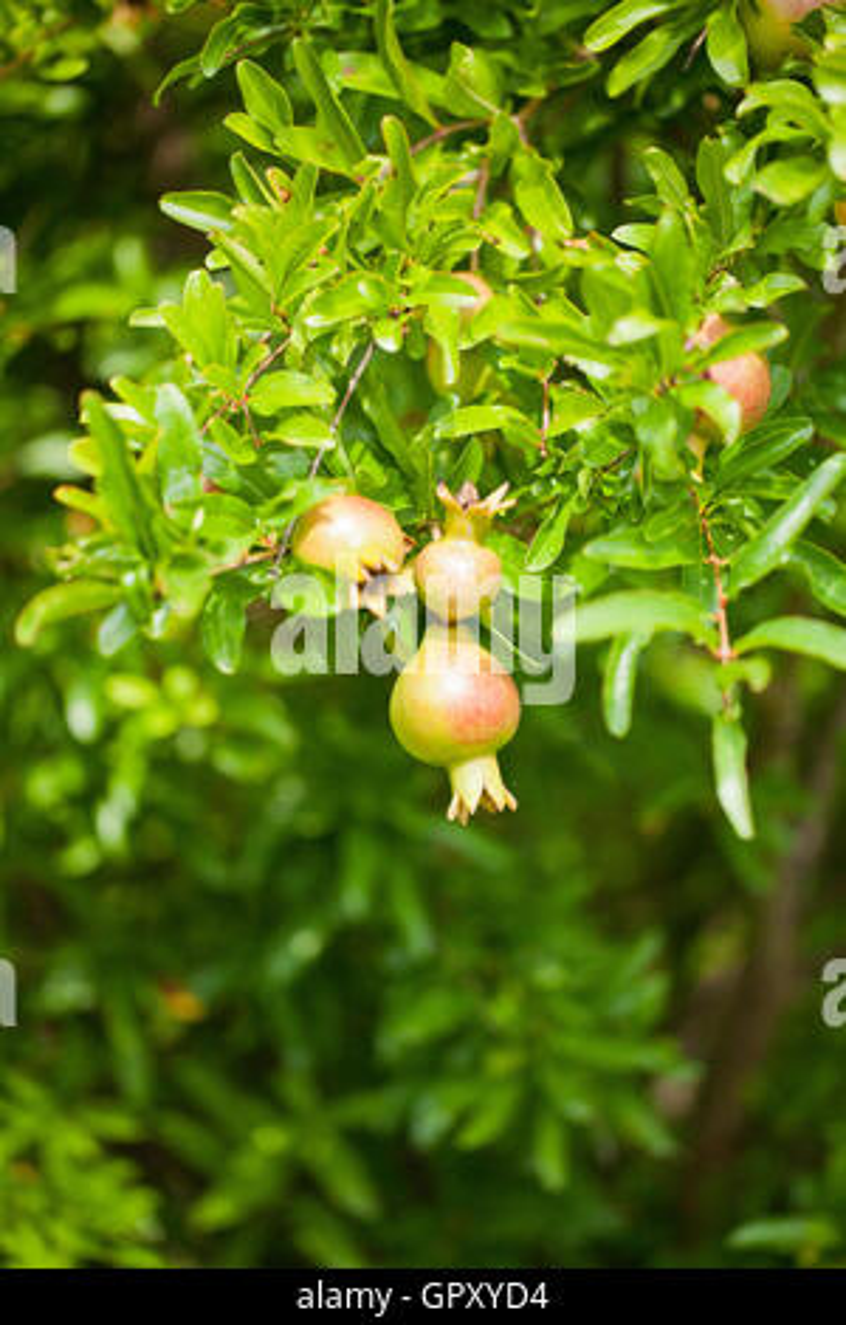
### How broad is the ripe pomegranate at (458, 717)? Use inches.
1.8 inches

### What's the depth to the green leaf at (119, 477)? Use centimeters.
69.2 centimeters

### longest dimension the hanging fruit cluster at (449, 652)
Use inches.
4.8 inches

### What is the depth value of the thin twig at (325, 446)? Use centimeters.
72.5 centimeters

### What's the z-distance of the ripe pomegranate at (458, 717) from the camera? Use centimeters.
72.2 centimeters

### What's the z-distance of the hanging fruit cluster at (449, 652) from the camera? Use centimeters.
73.6 centimeters

